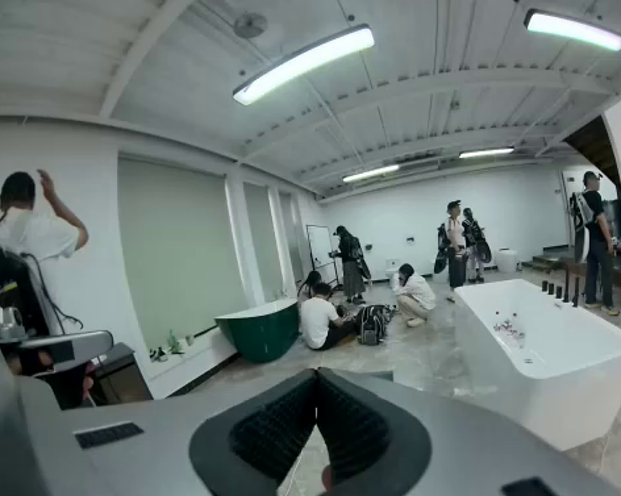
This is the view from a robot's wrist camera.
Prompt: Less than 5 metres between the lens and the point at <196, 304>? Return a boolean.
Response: True

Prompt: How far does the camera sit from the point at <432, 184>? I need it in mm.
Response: I'd say 4477 millimetres.

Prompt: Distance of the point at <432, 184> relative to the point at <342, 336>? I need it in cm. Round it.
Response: roughly 441 centimetres

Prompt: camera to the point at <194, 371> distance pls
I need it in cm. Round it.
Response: About 172 centimetres.

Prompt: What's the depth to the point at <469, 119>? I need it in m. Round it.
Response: Looks like 2.53 metres.

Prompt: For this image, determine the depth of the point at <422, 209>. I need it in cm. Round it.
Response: Depth: 463 centimetres.

